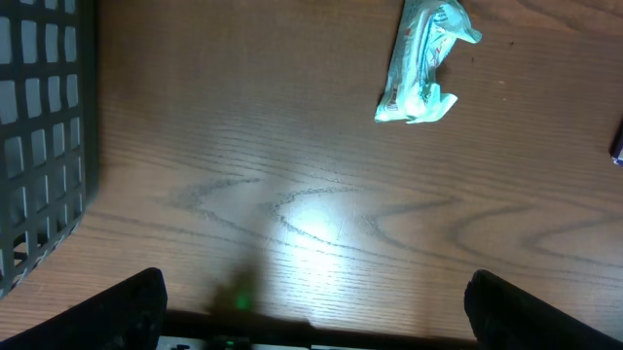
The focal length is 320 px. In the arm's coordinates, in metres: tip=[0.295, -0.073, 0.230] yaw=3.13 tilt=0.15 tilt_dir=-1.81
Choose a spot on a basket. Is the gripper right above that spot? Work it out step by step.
Basket: at (39, 126)
Where the gripper would land: (305, 137)
Gap right in the image ≈ -0.192 m
Gap up in the image ≈ 0.025 m
Image right, in the arm's axes = (cos(yaw), sin(yaw)) = (cos(3.13), sin(3.13)) = (-1.000, 0.012)
Image up, in the arm's axes = (-sin(yaw), cos(yaw)) = (-0.012, -1.000)
Move = gap right * image right + gap up * image up = -0.192 * (-1.000, 0.012) + 0.025 * (-0.012, -1.000) = (0.192, -0.027) m
Target = tip + move = (0.295, -0.073) + (0.192, -0.027) = (0.487, -0.100) m
Distance to move = sqrt(0.192^2 + (-0.027)^2) = 0.194 m
Lined up (within 0.02 m)? 0.194 >= 0.02, so no
